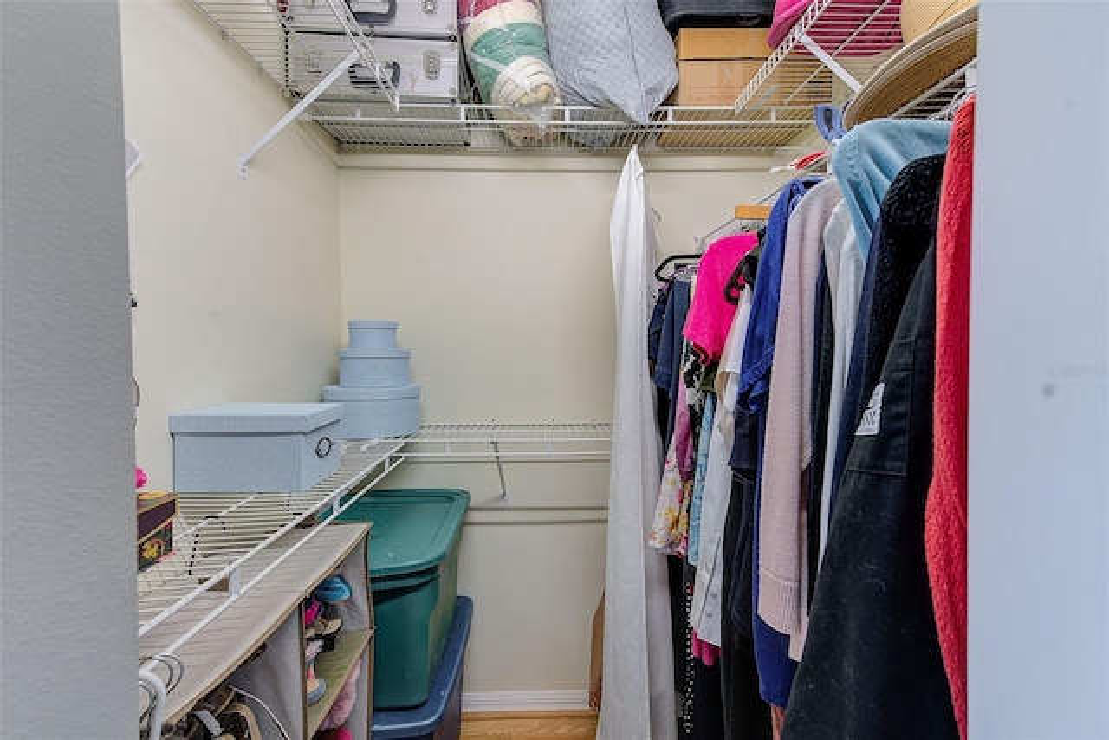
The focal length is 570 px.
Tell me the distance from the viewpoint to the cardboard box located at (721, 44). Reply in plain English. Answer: Somewhere near 1.34 m.
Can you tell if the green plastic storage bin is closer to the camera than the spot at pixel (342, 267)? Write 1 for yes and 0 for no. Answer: 1
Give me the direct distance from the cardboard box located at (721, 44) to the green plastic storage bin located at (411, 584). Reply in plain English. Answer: approx 1.39 m
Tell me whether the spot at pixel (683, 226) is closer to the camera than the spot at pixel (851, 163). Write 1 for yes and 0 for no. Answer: 0
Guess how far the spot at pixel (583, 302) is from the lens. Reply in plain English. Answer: Estimated at 1.62 m.
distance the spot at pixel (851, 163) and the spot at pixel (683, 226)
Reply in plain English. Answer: roughly 1.06 m
